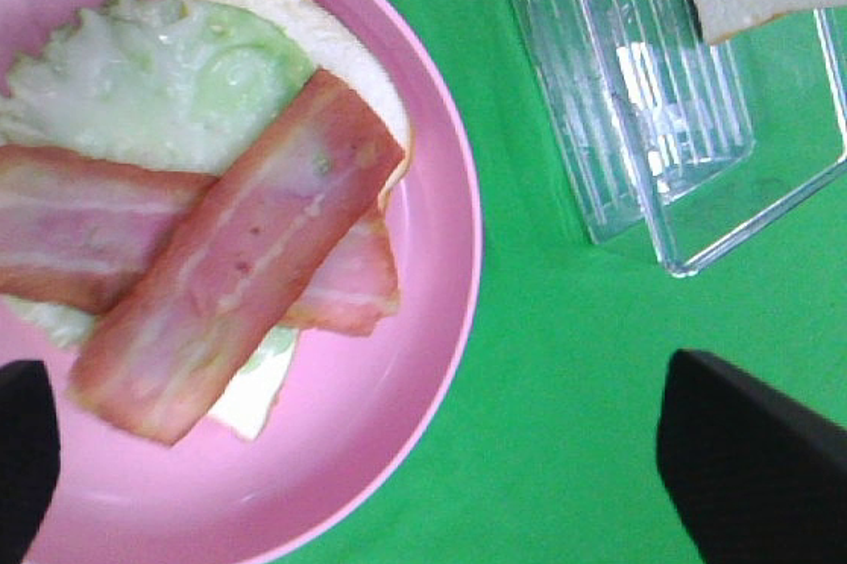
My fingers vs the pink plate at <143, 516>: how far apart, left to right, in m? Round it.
0.07 m left
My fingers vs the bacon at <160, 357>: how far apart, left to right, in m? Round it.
0.06 m left
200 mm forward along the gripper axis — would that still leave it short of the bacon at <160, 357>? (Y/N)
N
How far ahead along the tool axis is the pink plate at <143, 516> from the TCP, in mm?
89 mm
